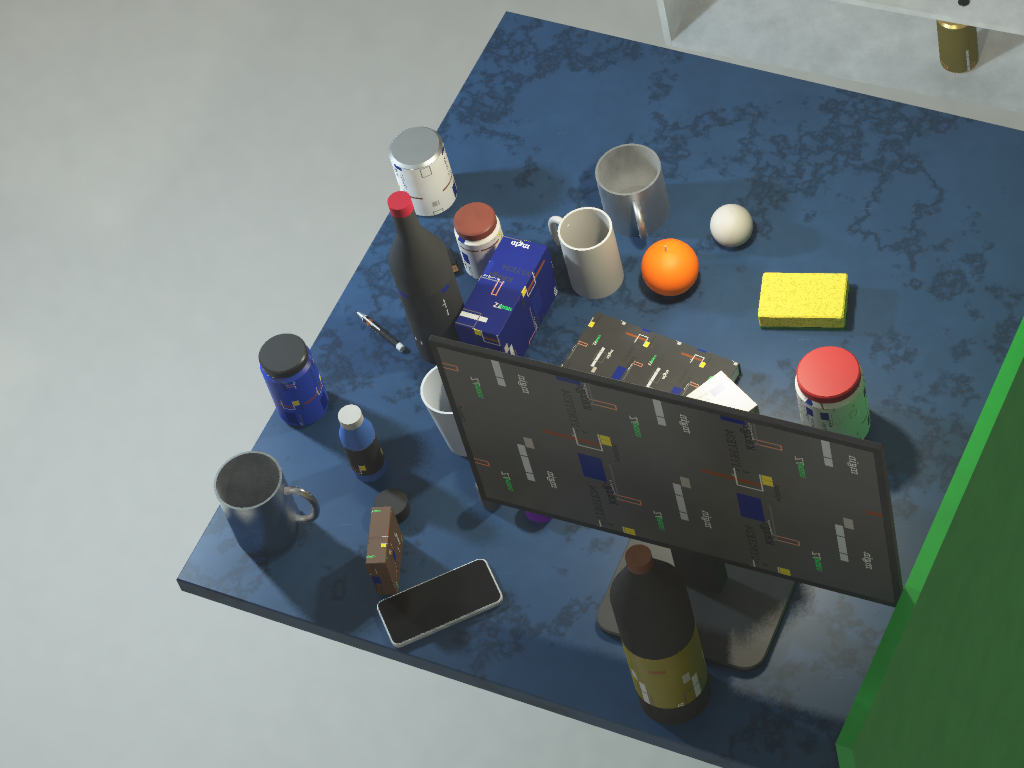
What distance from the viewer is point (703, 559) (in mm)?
3615

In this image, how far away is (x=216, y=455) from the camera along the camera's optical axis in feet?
16.419

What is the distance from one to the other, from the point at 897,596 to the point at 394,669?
1389 mm

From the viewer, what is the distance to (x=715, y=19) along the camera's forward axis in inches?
210.64

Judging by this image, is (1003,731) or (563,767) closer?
(1003,731)

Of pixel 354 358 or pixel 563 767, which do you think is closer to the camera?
pixel 354 358

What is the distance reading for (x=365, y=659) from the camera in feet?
15.497

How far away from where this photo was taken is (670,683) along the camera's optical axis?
3.508 m

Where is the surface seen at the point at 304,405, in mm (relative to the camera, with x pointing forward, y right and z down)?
(3901, -268, 28)

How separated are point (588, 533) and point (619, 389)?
45.6 cm

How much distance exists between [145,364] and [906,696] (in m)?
1.989

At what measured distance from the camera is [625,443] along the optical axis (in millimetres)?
3440

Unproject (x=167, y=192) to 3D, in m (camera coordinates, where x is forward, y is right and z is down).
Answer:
(5.360, -0.612, -0.340)

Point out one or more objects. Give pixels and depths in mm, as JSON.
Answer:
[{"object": "mug", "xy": [589, 251], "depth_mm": 3894}, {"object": "bottle", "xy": [660, 638], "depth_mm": 3426}]

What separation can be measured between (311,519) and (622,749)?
3.056 feet

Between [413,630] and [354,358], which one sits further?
[354,358]

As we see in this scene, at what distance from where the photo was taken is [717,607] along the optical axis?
12.005 ft

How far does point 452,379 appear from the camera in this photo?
3.478 m
